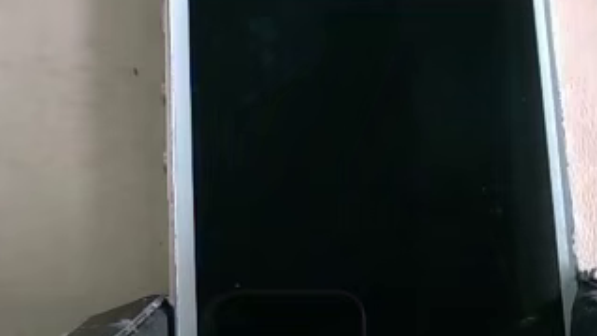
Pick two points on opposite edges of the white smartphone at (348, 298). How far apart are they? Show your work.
Actual size ≈ 5.3 cm
Edges: (173, 305), (575, 291)
Size in the image = √((575 - 173)² + (305 - 291)²) = 402 px
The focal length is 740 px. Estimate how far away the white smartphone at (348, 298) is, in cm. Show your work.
Distance = focal length · actual size / size in the image = 740 · 5.3 / 402 = 9.8 cm
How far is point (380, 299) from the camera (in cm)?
9.8
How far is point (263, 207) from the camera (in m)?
0.099
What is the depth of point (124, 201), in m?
0.109
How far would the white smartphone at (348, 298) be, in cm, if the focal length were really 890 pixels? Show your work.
Distance = focal length · actual size / size in the image = 890 · 5.3 / 402 = 11.7 cm
